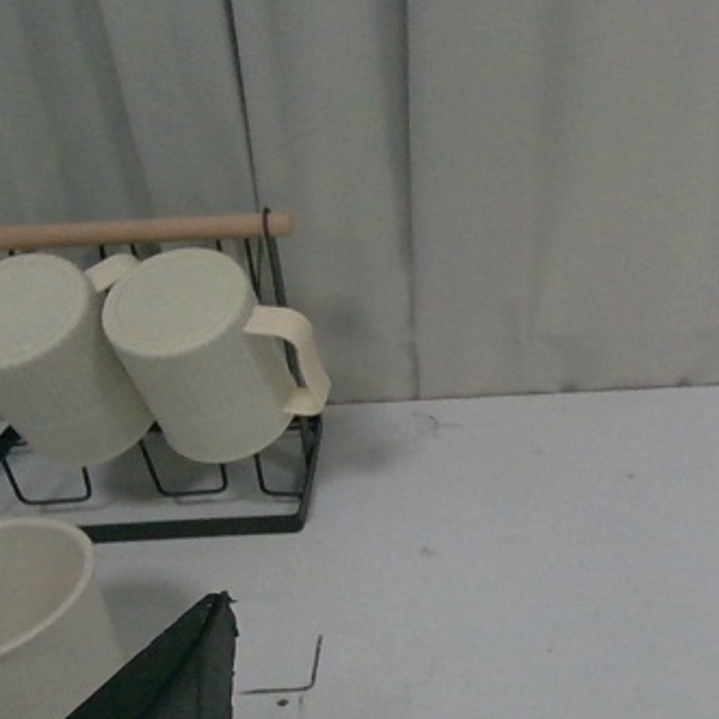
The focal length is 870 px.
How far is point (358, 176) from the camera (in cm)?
53.4
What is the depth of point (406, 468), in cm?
57.6
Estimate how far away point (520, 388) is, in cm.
64.9
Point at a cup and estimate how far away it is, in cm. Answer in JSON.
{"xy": [193, 341], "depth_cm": 42.3}
